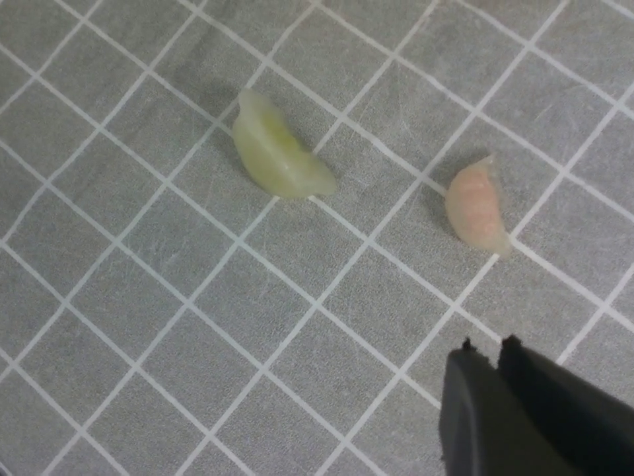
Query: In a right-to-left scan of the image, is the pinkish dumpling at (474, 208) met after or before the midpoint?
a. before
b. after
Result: a
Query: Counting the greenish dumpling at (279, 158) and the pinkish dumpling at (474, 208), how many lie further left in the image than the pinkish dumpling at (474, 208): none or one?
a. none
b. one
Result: b
